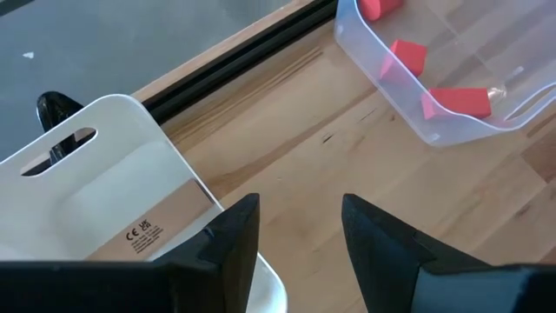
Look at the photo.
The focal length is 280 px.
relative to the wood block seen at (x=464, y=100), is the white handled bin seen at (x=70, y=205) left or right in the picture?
left

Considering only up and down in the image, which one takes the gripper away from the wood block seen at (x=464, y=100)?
down

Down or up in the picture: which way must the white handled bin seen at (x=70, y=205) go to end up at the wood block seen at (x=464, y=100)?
up

